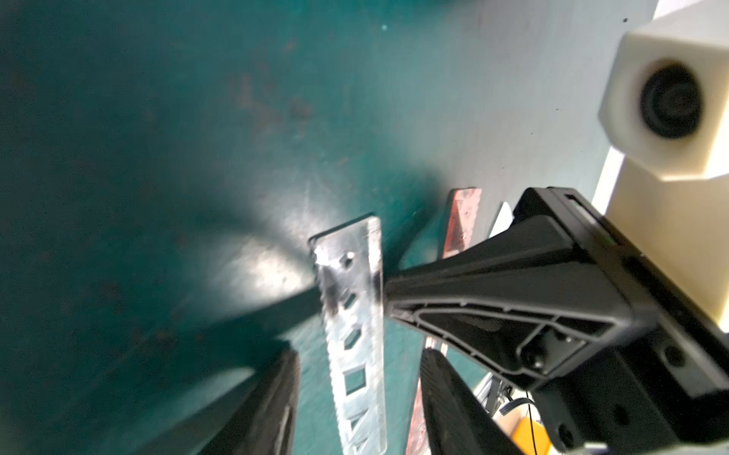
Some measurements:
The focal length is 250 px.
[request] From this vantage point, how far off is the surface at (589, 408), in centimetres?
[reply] Looking through the camera, the surface at (589, 408) is about 11.1 cm away.
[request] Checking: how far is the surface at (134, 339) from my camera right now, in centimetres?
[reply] The distance from the camera to the surface at (134, 339) comes out to 6.1 cm.
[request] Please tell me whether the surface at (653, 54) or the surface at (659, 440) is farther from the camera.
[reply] Checking the surface at (653, 54) against the surface at (659, 440), the farther from the camera turns out to be the surface at (659, 440).
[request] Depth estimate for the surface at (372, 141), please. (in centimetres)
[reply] The camera is separated from the surface at (372, 141) by 9.2 cm.
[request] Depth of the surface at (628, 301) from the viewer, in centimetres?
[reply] The estimated depth of the surface at (628, 301) from the camera is 8.9 cm.
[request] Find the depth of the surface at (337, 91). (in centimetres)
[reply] In camera coordinates, the surface at (337, 91) has a depth of 7.8 cm.
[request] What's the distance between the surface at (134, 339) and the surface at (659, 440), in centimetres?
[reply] A straight line from the surface at (134, 339) to the surface at (659, 440) would be 16.9 cm long.
